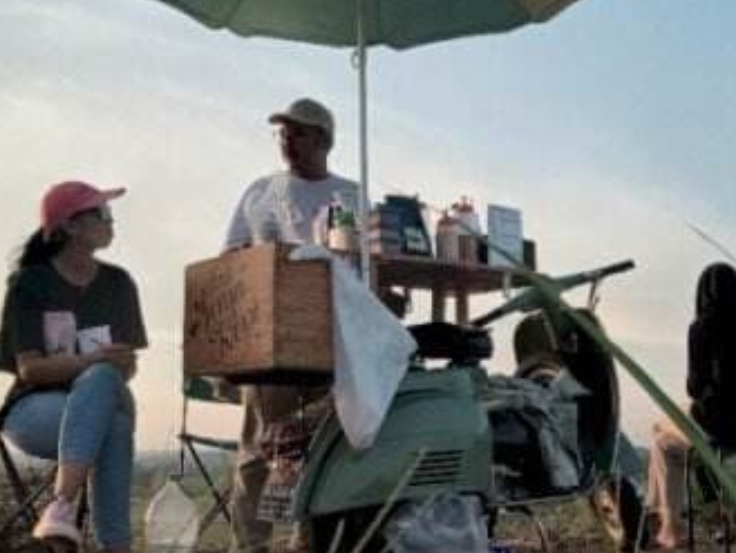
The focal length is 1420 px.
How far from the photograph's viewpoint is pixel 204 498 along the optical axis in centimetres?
553

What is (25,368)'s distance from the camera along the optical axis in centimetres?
455

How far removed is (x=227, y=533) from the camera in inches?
221

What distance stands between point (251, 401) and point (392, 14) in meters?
1.92

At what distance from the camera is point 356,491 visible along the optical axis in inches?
173

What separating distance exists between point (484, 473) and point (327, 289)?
0.76 metres

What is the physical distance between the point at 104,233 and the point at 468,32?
216 cm

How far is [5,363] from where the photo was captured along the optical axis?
4.66m

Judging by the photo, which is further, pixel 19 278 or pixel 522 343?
pixel 522 343

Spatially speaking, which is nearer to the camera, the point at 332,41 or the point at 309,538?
the point at 309,538

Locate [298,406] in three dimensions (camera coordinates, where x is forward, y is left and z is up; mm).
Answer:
(5121, 249, -466)

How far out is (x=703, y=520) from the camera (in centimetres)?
693

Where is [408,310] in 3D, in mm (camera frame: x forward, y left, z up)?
(5797, -165, -137)

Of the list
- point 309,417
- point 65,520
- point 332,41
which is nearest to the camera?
point 65,520

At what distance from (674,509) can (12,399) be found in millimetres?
3148

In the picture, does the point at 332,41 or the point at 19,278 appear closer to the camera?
the point at 19,278

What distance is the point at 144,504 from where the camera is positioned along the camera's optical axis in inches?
241

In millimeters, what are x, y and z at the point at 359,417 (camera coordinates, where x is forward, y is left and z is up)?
(4356, 27, -431)

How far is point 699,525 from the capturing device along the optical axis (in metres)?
6.90

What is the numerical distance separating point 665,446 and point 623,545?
0.67 m

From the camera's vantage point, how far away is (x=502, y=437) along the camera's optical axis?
189 inches

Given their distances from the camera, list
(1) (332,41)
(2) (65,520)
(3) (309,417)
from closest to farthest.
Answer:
1. (2) (65,520)
2. (3) (309,417)
3. (1) (332,41)

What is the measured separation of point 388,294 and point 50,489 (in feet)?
4.98
